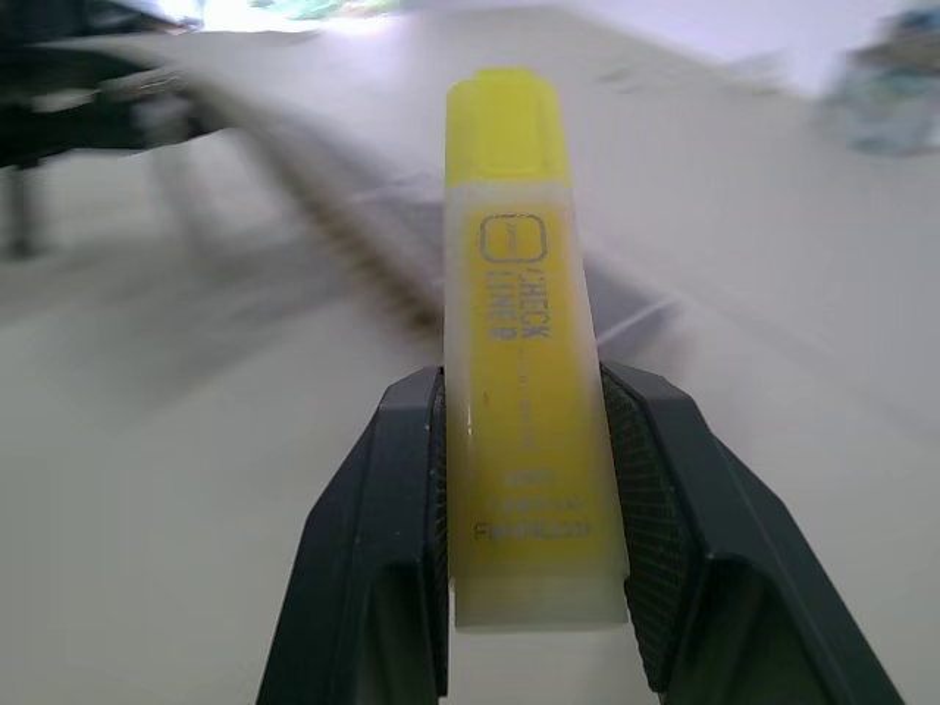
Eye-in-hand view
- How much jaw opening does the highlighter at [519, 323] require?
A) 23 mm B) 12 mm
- A
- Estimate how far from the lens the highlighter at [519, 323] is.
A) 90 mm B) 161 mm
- A
